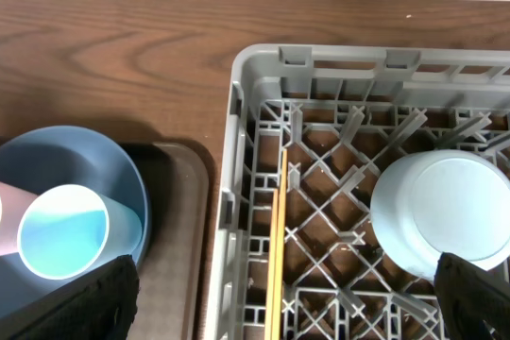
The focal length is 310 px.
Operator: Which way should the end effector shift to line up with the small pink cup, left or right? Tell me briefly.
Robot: Left, as far as I can tell.
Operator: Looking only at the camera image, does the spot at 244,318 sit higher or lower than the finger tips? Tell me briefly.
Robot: In the camera image, the spot at 244,318 appears lower than the finger tips.
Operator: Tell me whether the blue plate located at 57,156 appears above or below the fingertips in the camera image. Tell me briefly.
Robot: In the camera image, the blue plate located at 57,156 is above the fingertips.
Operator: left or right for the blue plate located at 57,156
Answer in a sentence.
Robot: The answer is left.
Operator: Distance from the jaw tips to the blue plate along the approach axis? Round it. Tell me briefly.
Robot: About 25 centimeters, forward only.
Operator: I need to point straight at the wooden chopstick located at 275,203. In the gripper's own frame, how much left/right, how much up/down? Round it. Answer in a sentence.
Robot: You'd move 1 centimeter left and 9 centimeters down.
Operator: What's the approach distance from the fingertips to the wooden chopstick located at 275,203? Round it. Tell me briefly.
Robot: Around 20 centimeters forward.
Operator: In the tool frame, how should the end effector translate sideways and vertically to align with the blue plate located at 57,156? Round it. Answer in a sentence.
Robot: Go 25 centimeters left and 6 centimeters down.
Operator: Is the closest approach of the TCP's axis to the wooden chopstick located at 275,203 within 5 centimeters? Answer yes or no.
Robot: no
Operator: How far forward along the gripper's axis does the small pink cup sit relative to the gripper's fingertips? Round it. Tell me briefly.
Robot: Close to 16 centimeters.
